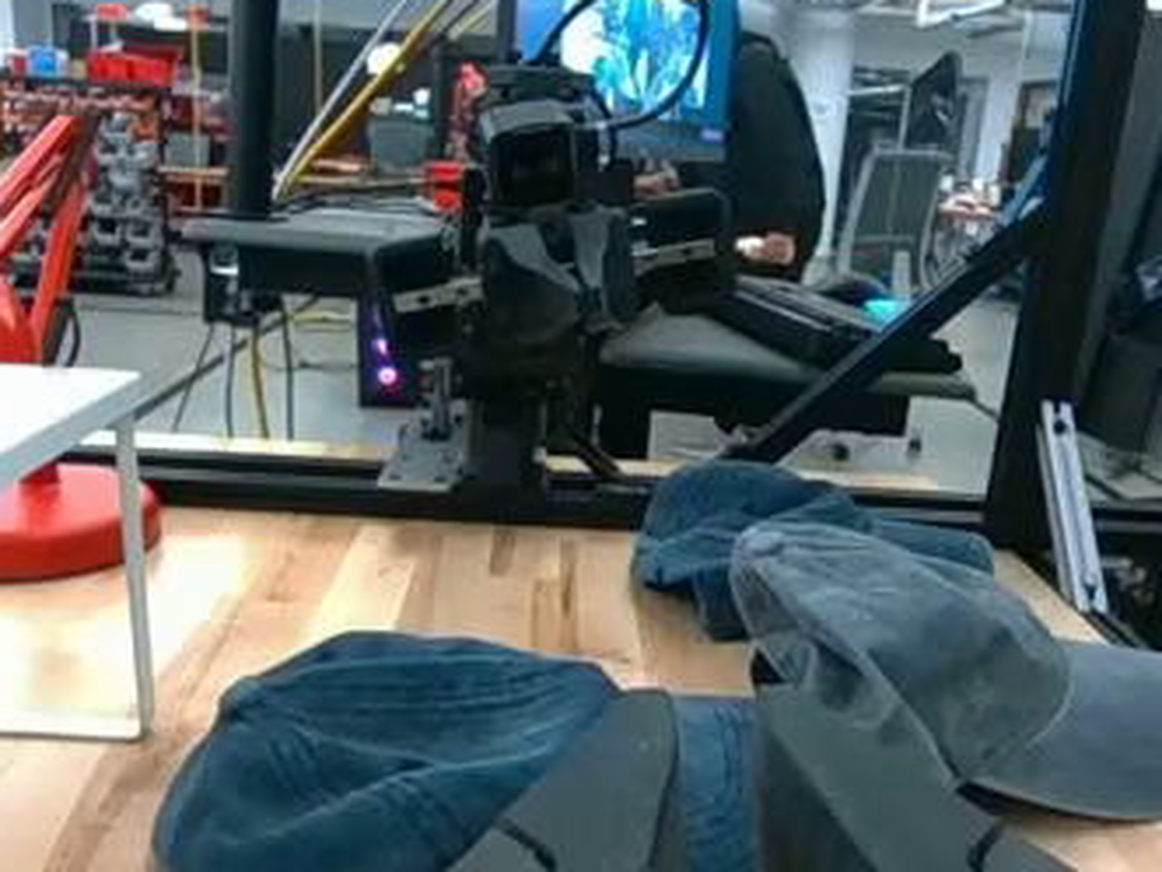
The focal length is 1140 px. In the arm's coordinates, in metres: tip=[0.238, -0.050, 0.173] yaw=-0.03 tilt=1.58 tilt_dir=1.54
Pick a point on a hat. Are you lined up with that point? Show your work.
Hat: at (1072, 726)
Going straight down, the gripper lands: below the picture
Offset right in the picture ≈ 0.183 m
Offset up in the picture ≈ 0.305 m
Picture right, in the arm's axes = (cos(yaw), sin(yaw)) = (cos(-0.03), sin(-0.03)) = (1.000, -0.030)
Picture up, in the arm's axes = (-sin(yaw), cos(yaw)) = (0.030, 1.000)
Move = offset right × picture right + offset up × picture up = 0.183 × (1.000, -0.030) + 0.305 × (0.030, 1.000) = (0.192, 0.300) m
Goal = tip + move = (0.238, -0.050) + (0.192, 0.300) = (0.430, 0.250) m
Length of the move = √(0.192² + 0.300²) = 0.356 m
Lined up (within 0.02 m)? 0.356 ≥ 0.02, so no
